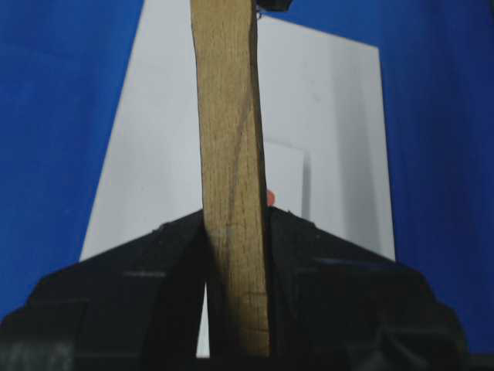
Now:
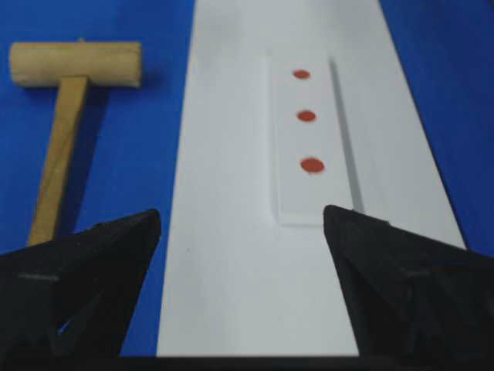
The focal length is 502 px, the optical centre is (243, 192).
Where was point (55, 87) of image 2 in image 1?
out of view
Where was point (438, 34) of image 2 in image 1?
[431, 132]
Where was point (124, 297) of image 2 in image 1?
on the gripper
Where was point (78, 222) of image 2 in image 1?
out of view
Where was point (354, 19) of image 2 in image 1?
[337, 90]
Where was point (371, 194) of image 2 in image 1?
out of view
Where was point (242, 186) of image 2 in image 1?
out of view
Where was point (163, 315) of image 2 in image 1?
out of view
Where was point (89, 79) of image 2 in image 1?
out of view
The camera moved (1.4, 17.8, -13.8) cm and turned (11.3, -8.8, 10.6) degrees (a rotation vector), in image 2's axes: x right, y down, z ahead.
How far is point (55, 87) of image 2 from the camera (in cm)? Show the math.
Same point in image 1: out of view, so can't triangulate
Depth by eye ≈ 48.6 cm
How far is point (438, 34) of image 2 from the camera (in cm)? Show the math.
Same point in image 1: (431, 132)
Lens distortion: small
With the camera's turn undone = (431, 132) rotated by (-11.3, 8.8, -10.6) degrees = (516, 187)
Shift in y = 187 − 34 = 153 px
Pixels from centre = 187 − 192 = -5 px
Depth = (focal length × move down − pixels from centre × move ahead) / shift = (502 × 17.8 − (-5) × (-13.8)) / 153 = (8935.6 − 69) / 153 = 8866.6 / 153 = 58.0 cm
